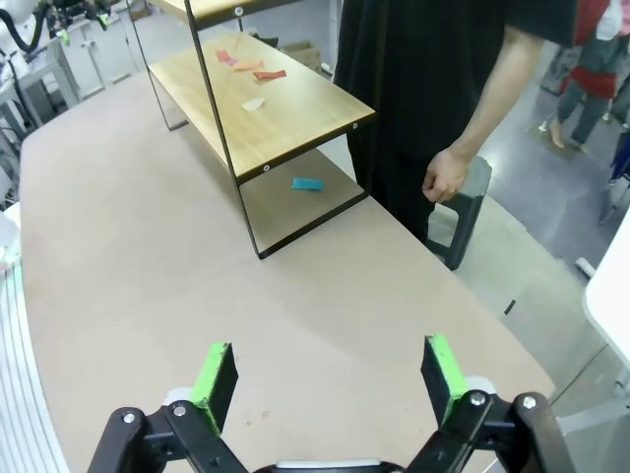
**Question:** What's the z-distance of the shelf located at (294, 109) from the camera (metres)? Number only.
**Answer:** 0.436

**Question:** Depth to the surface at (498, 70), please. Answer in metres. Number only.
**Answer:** 0.487

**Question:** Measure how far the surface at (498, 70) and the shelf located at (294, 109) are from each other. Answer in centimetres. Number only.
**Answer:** 35.9

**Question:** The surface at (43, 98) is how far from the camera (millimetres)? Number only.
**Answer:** 1886

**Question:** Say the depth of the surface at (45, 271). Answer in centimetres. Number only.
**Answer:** 49.8

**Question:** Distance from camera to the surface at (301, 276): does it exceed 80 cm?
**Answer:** no

